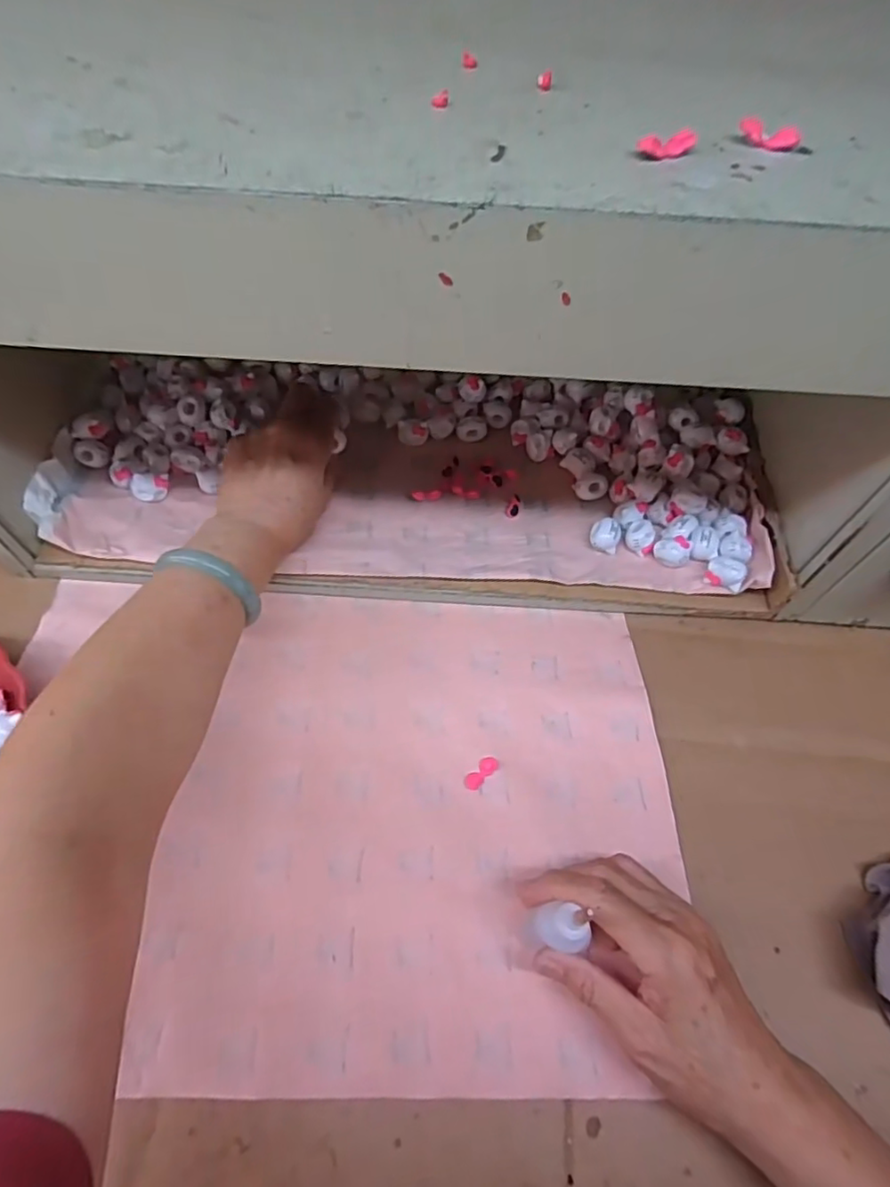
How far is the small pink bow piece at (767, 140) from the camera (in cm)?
23.6
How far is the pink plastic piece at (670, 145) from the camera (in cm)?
22.9
